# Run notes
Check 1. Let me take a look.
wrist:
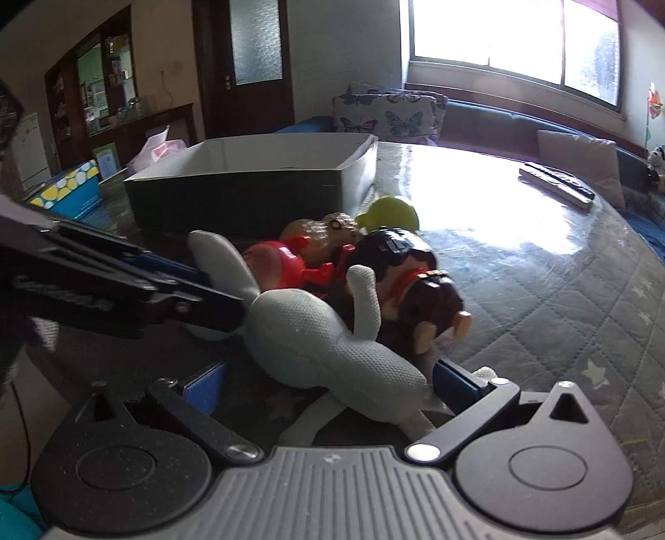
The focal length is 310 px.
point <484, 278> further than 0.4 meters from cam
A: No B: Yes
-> A: No
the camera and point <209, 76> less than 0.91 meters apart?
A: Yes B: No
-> B: No
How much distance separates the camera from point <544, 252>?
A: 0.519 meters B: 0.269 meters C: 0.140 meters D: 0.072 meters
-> B: 0.269 meters
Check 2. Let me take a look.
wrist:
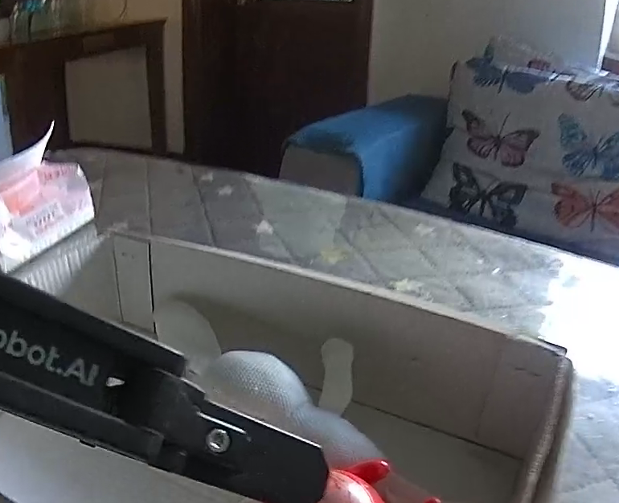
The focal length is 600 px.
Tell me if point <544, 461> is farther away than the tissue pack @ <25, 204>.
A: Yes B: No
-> B: No
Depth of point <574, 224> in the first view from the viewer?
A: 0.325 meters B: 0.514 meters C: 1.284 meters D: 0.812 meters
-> A: 0.325 meters
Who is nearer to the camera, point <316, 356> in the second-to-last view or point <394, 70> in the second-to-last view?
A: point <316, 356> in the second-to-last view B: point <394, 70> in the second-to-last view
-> A: point <316, 356> in the second-to-last view
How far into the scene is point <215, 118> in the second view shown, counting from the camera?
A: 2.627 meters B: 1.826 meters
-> A: 2.627 meters
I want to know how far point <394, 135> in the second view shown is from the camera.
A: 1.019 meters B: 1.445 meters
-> B: 1.445 meters
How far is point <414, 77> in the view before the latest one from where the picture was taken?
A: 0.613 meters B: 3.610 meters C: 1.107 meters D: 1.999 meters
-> D: 1.999 meters
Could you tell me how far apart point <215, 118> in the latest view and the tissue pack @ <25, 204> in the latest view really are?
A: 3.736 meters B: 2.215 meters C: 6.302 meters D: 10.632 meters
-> B: 2.215 meters
